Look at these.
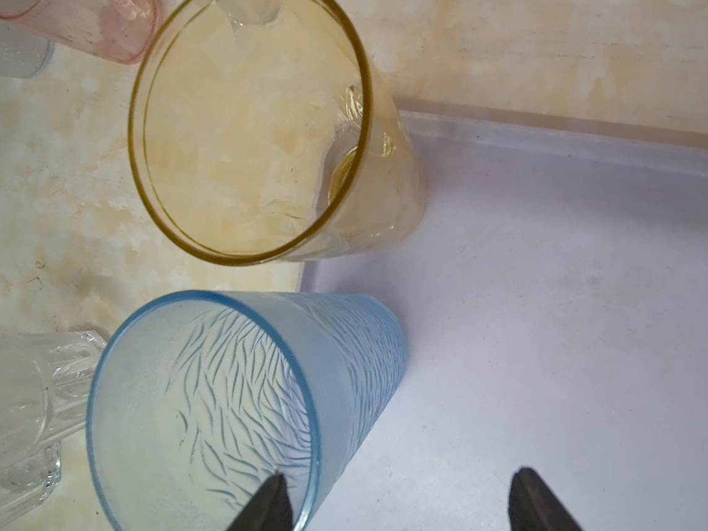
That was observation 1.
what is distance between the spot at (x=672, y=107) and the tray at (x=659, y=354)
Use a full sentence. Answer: The tray at (x=659, y=354) lies at a distance from the spot at (x=672, y=107) of about 121 mm.
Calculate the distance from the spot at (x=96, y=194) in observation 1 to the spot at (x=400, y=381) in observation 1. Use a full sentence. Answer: Measured in 3D, the distance from the spot at (x=96, y=194) in observation 1 to the spot at (x=400, y=381) in observation 1 is 271 mm.
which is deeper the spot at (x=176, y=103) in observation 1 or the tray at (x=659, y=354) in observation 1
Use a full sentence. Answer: Given the spot at (x=176, y=103) in observation 1 and the tray at (x=659, y=354) in observation 1, the farther one from the lens is the tray at (x=659, y=354) in observation 1.
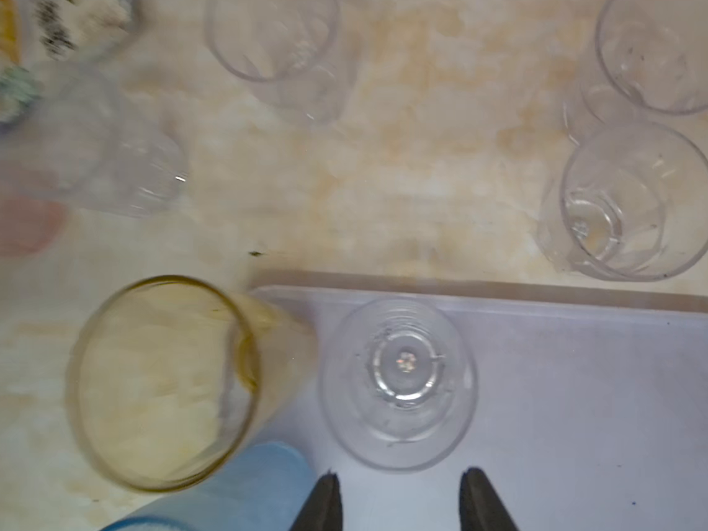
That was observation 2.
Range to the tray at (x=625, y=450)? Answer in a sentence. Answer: The camera's distance to the tray at (x=625, y=450) comes out to 270 mm.
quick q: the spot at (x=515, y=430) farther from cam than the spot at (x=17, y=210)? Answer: No.
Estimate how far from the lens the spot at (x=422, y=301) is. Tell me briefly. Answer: The depth at the spot at (x=422, y=301) is 305 mm.
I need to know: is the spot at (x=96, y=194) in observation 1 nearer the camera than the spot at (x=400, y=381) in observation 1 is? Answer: No.
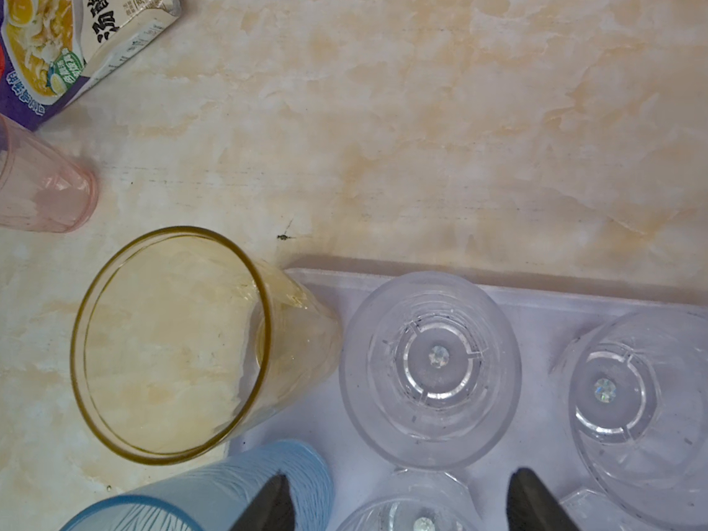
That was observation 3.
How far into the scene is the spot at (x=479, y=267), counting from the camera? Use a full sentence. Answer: Along the camera's viewing axis, the spot at (x=479, y=267) is 280 mm out.
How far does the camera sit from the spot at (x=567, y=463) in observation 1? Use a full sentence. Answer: The distance between the lens and the spot at (x=567, y=463) in observation 1 is 216 mm.
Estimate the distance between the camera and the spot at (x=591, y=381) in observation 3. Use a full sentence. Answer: Along the camera's viewing axis, the spot at (x=591, y=381) in observation 3 is 247 mm out.
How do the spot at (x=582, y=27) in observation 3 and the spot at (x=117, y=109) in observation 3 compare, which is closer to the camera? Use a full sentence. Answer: In the comparison between the spot at (x=582, y=27) in observation 3 and the spot at (x=117, y=109) in observation 3, the closer to the camera is the spot at (x=582, y=27) in observation 3.
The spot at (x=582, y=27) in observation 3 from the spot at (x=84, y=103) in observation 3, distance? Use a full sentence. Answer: Between the spot at (x=582, y=27) in observation 3 and the spot at (x=84, y=103) in observation 3, the distance is 415 mm.
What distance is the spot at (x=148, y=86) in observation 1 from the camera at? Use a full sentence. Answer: The estimated depth of the spot at (x=148, y=86) in observation 1 from the camera is 143 mm.
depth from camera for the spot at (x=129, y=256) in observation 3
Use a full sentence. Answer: The depth of the spot at (x=129, y=256) in observation 3 is 179 mm.
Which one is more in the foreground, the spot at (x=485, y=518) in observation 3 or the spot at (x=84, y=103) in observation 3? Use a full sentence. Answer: Depth-wise, of the spot at (x=485, y=518) in observation 3 and the spot at (x=84, y=103) in observation 3, the nearer is the spot at (x=485, y=518) in observation 3.
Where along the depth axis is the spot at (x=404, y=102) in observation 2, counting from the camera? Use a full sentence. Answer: The spot at (x=404, y=102) in observation 2 is at a depth of 331 mm.
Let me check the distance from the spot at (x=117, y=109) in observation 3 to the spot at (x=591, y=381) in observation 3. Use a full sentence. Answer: The distance separating the spot at (x=117, y=109) in observation 3 and the spot at (x=591, y=381) in observation 3 is roughly 419 mm.
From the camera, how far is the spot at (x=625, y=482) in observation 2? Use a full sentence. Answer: The image puts the spot at (x=625, y=482) in observation 2 at a depth of 267 mm.
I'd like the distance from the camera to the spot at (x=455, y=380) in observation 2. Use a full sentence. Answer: Along the camera's viewing axis, the spot at (x=455, y=380) in observation 2 is 295 mm out.
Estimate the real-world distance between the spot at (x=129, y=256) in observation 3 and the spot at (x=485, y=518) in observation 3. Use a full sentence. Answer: The direct distance between the spot at (x=129, y=256) in observation 3 and the spot at (x=485, y=518) in observation 3 works out to 237 mm.
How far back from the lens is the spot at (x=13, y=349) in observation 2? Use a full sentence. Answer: The spot at (x=13, y=349) in observation 2 is at a depth of 363 mm.
